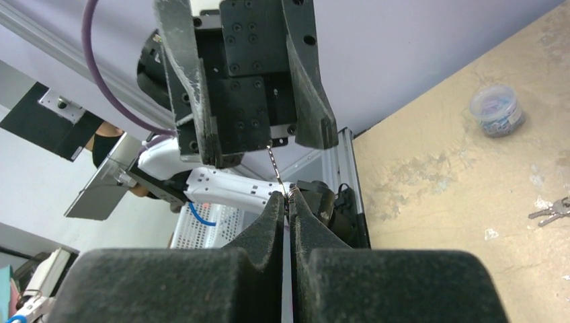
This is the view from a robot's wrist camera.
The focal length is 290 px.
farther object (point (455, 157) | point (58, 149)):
point (58, 149)
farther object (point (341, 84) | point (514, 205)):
point (341, 84)
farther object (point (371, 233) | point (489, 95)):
point (371, 233)
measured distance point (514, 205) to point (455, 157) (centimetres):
12.3
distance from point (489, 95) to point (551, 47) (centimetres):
14.7
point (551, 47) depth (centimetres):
45.7
